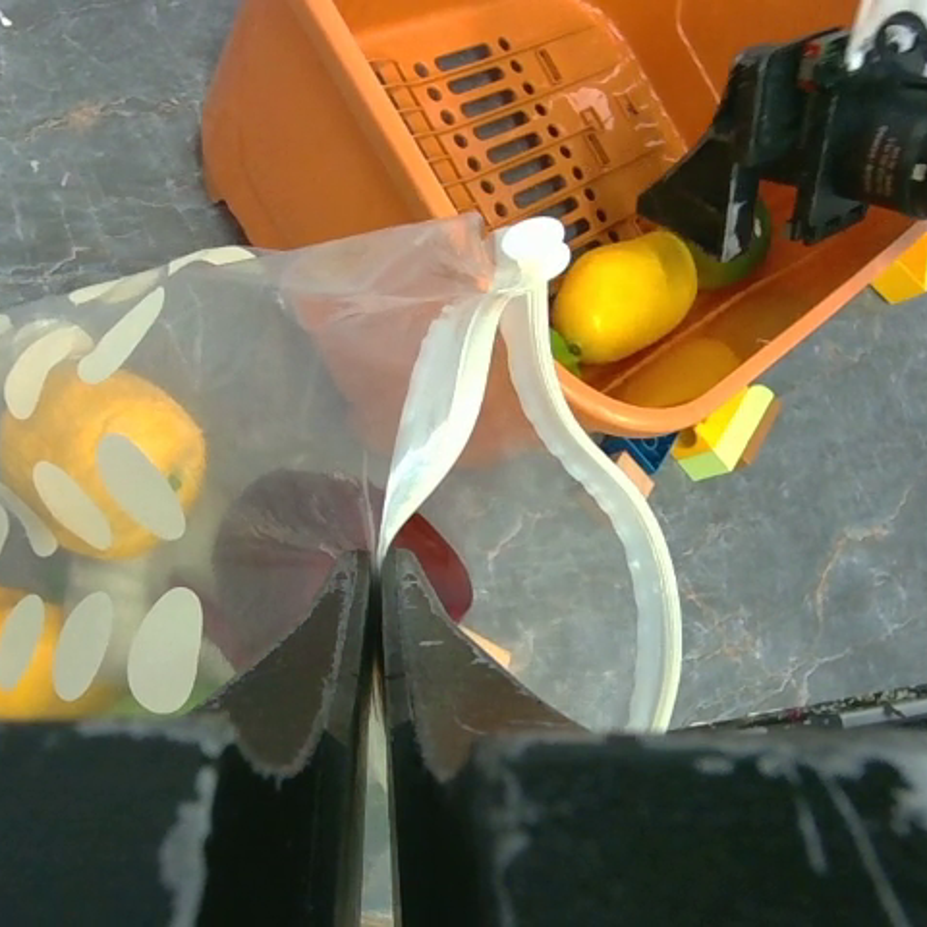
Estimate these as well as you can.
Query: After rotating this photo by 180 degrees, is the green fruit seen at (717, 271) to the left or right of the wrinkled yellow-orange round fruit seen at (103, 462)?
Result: Left.
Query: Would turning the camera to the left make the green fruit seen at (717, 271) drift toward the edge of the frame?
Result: Yes.
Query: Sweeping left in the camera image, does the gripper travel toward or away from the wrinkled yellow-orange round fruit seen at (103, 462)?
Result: Toward.
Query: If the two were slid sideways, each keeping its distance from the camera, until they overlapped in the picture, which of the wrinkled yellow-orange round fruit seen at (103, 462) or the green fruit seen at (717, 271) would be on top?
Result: The wrinkled yellow-orange round fruit.
